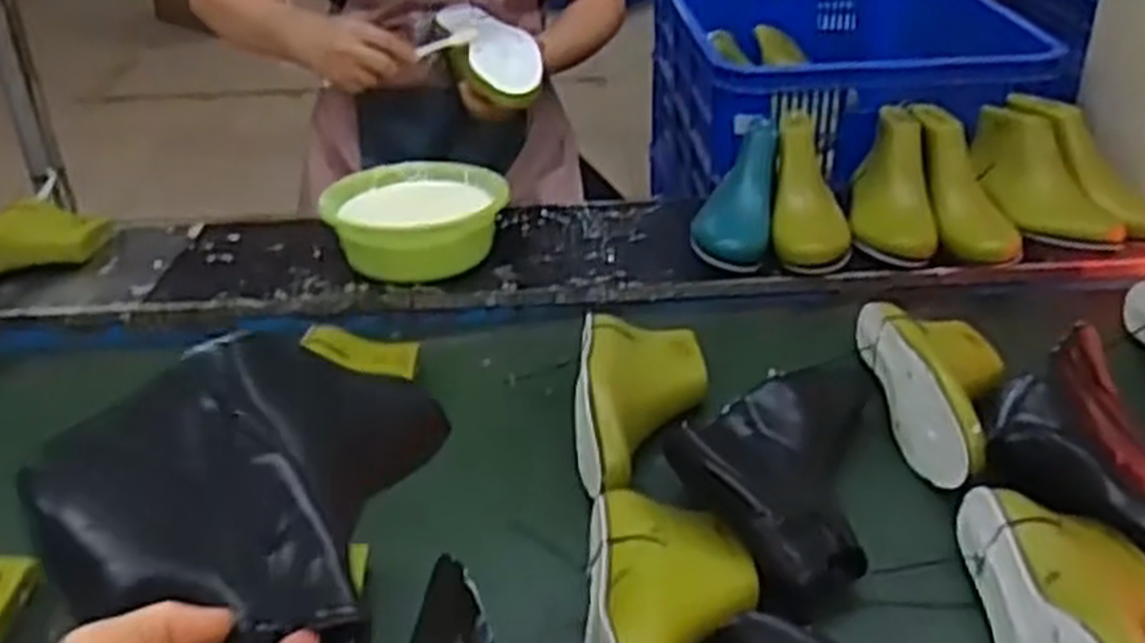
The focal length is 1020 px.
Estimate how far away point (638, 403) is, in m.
0.807
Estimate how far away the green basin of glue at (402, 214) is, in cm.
108.5
